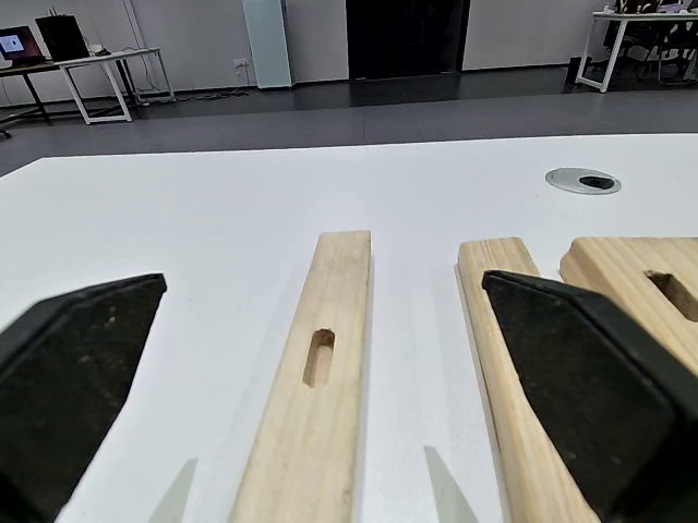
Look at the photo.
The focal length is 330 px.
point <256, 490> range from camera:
0.11 metres
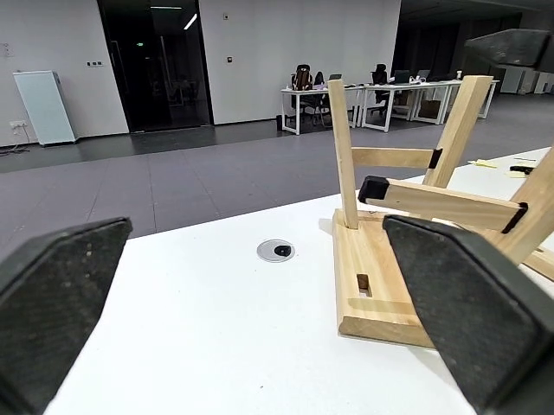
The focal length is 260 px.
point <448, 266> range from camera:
0.06 metres
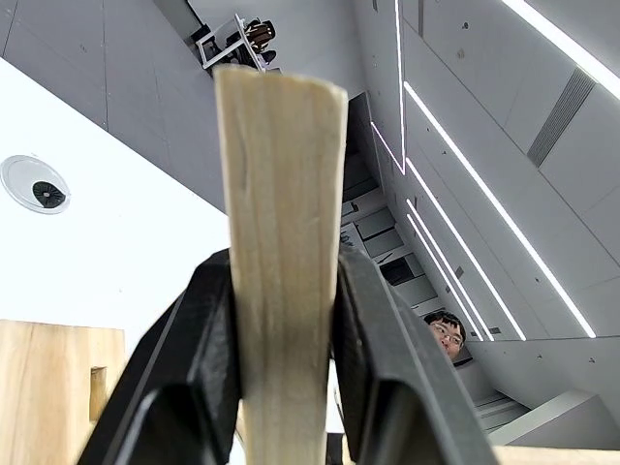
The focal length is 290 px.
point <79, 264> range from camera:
0.26 metres
